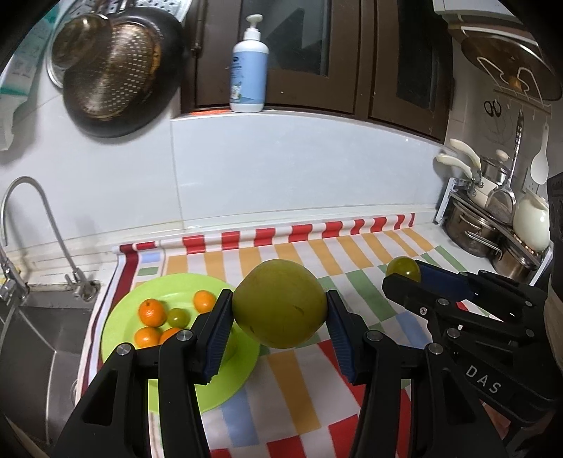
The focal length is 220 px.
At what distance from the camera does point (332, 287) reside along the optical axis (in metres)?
0.35

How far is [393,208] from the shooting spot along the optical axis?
1.679 feet

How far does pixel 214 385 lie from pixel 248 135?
1.175ft

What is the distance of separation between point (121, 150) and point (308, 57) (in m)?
0.40

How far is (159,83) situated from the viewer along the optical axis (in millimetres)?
209

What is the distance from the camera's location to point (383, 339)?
0.233ft

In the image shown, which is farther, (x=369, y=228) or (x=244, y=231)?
(x=369, y=228)

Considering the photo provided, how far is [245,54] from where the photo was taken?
0.806ft

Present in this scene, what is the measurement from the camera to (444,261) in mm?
402

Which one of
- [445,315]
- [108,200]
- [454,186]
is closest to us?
[445,315]

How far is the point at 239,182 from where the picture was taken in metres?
0.37

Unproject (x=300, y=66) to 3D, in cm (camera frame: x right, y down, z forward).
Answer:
(4.3, -34.9, 33.4)

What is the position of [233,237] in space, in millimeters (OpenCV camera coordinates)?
(-85, -4, 396)

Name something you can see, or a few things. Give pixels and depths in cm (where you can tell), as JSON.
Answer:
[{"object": "large yellow-green fruit", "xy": [280, 303], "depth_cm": 9.4}, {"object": "sink", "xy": [32, 338]}, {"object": "green plate", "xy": [225, 373], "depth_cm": 20.3}, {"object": "striped cloth", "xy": [352, 253], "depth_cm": 42.7}]

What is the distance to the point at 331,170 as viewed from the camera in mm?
407

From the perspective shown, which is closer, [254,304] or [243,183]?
[254,304]

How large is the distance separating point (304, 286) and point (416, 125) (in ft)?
2.05

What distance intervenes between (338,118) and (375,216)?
9.73 inches
